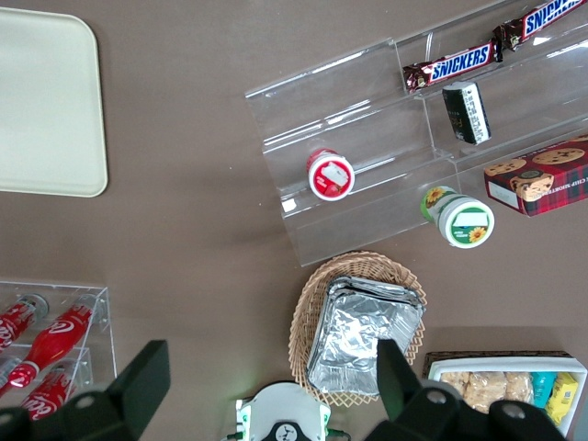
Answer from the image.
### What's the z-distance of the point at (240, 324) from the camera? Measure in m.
The range from the camera to the point at (240, 324) is 0.659 m.

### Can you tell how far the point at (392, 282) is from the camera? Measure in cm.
Looking through the camera, the point at (392, 282) is about 61.8 cm away.

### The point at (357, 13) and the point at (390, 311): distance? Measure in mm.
A straight line from the point at (357, 13) to the point at (390, 311) would be 440 mm long.

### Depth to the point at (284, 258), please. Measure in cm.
The camera is separated from the point at (284, 258) by 62.5 cm.

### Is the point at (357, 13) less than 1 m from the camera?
Yes.

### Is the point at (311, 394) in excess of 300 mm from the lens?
Yes.

